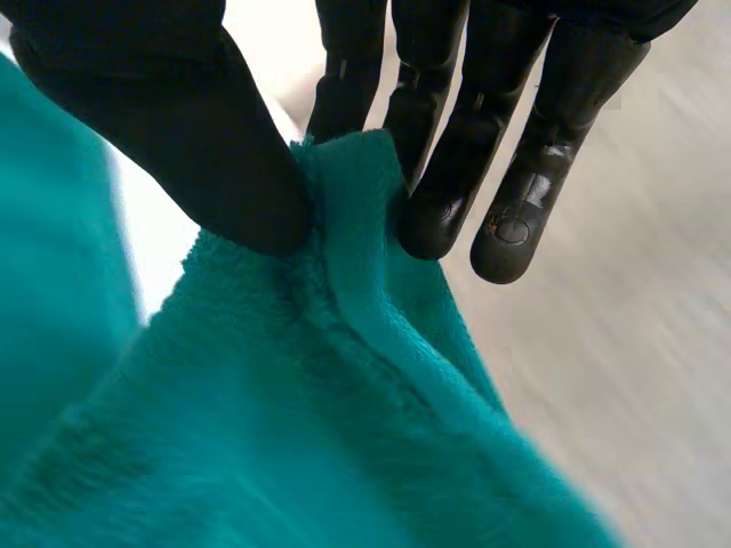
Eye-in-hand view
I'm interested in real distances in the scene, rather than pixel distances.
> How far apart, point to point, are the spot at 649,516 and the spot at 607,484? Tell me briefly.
Roughly 4.5 centimeters in a straight line.
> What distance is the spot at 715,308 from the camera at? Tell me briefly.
Estimated at 48.8 centimeters.
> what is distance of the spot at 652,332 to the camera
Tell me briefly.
Approximately 51.0 centimeters.
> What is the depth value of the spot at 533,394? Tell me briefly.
About 55.2 centimeters.
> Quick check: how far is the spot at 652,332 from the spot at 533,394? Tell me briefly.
Somewhere around 15.1 centimeters.
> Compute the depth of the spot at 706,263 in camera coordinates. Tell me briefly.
Around 50.2 centimeters.
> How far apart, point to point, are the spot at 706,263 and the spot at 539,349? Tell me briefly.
That's roughly 20.7 centimeters.
